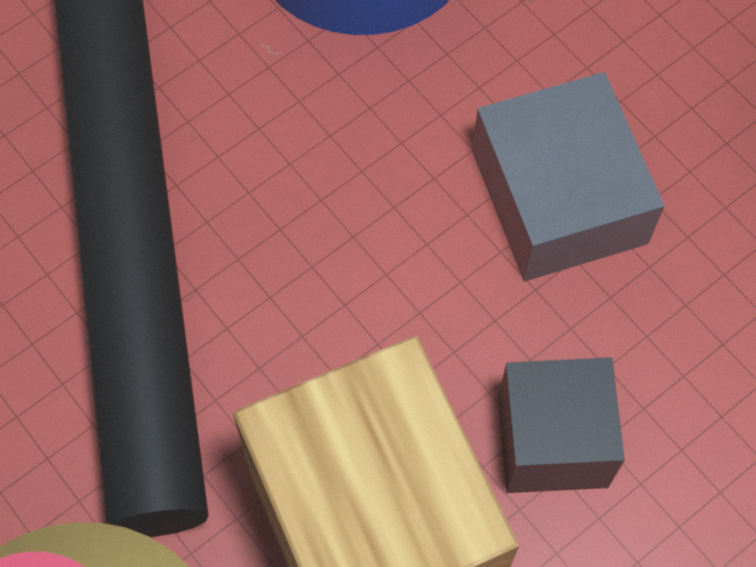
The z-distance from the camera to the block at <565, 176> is 38.4cm.
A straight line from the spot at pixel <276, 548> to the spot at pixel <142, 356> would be 5.9cm long.
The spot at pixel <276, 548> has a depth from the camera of 37.0cm.
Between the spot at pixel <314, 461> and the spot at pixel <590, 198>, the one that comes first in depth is the spot at pixel <314, 461>.
